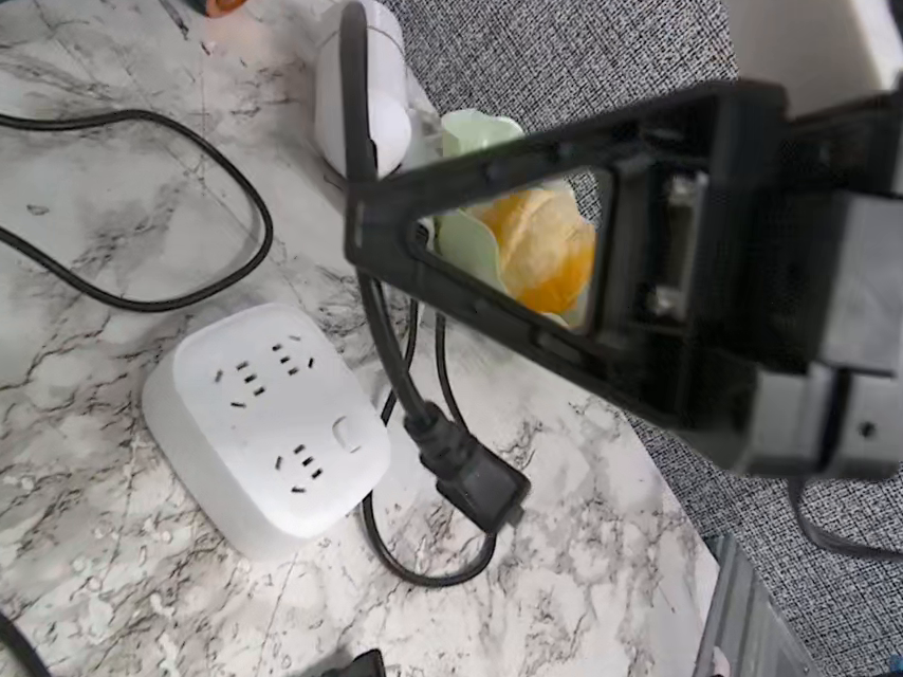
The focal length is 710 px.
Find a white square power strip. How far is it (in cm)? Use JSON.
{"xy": [259, 414], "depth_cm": 29.5}
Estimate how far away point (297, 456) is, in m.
0.300
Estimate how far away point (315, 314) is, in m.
0.401
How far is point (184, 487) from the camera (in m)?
0.288
